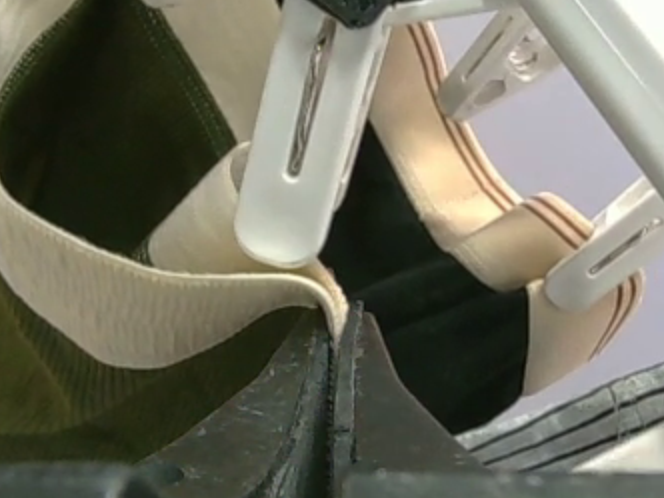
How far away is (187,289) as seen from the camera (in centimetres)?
14.6

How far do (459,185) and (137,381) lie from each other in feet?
0.455

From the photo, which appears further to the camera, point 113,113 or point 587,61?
point 113,113

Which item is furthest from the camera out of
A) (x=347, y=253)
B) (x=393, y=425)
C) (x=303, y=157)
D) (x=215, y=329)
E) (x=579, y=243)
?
(x=347, y=253)

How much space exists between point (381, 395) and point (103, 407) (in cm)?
9.8

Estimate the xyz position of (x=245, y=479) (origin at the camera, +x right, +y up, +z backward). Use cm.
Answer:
(-0.8, -2.1, -7.4)

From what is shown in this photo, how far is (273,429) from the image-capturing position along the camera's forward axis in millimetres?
90

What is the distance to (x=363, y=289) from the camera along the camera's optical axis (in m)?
0.268

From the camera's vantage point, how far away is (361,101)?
0.411 ft

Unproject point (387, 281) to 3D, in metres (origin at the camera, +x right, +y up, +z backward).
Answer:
(0.019, -0.011, -0.264)

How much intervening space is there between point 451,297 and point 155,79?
112 mm

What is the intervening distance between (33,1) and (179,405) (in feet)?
0.299

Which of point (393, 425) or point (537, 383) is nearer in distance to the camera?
point (393, 425)

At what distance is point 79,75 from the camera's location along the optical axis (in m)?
0.184

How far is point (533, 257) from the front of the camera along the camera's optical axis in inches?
9.20

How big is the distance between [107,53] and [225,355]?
3.01 inches

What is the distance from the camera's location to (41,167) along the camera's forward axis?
19.3cm

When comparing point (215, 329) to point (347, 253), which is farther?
point (347, 253)

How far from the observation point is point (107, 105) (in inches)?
7.35

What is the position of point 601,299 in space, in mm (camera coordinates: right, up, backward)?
(79, -15, -227)

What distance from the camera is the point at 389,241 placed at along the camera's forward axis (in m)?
0.276

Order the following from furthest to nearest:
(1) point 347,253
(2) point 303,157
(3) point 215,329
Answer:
(1) point 347,253
(3) point 215,329
(2) point 303,157

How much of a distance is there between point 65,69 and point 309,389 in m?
0.115
